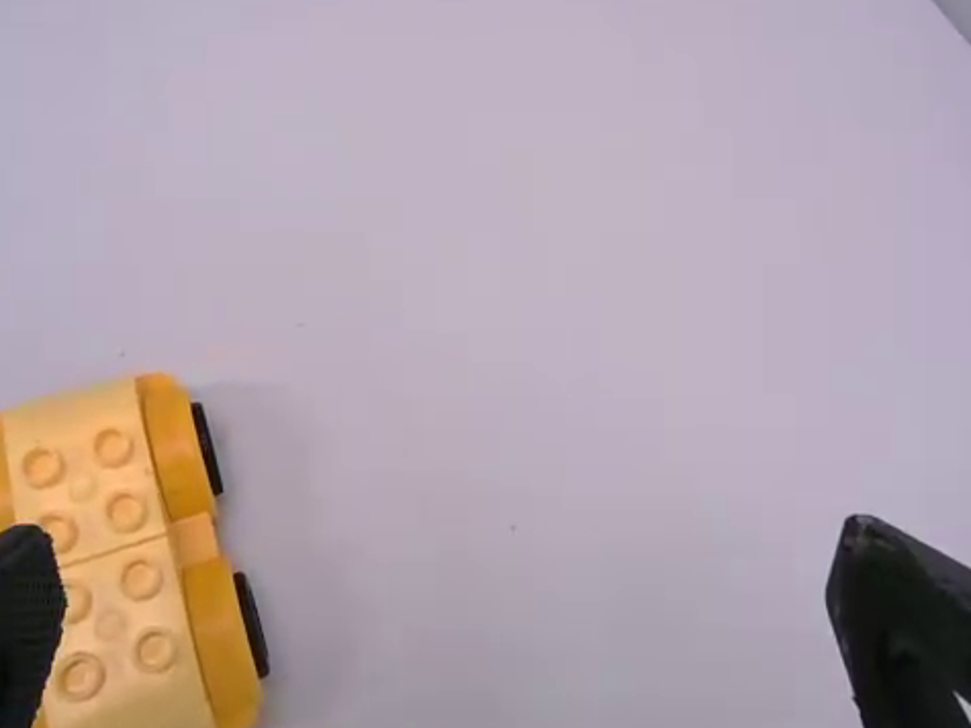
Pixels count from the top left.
- If the robot moves its gripper to the left, does the gripper head away from the black wheel at 242,581?
A. Yes B. No
- B
- gripper goes 8.4 centimeters forward, fingertips short of the yellow car at 160,663?
A. Yes B. No
- B
- Would a 5 centimeters advance of the gripper push its fingertips past the spot where they're even with the black wheel at 242,581?
A. No B. Yes
- A
- Image-frame direction for moving the yellow car at 160,663 into line with the gripper: left or right?
A. right B. left
- A
